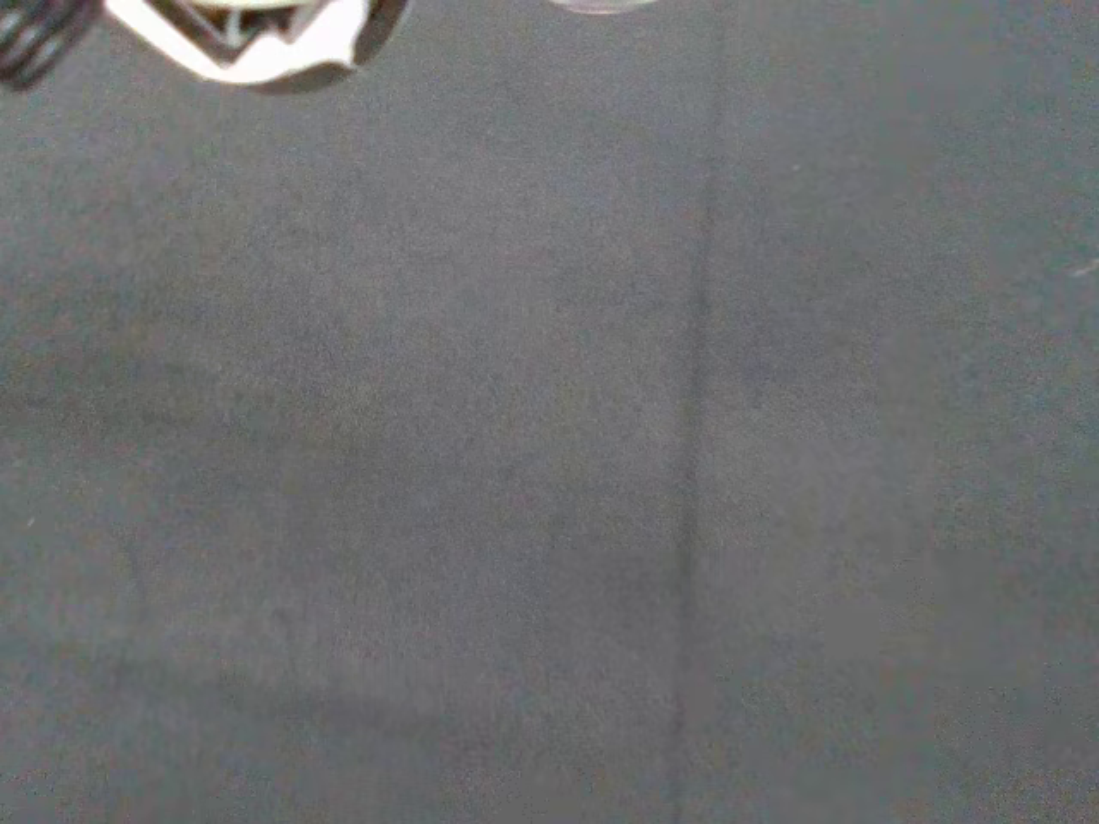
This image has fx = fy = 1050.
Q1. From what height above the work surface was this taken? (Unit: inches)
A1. around 9.1 in

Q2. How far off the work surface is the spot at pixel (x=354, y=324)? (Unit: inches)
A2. around 0.0 in

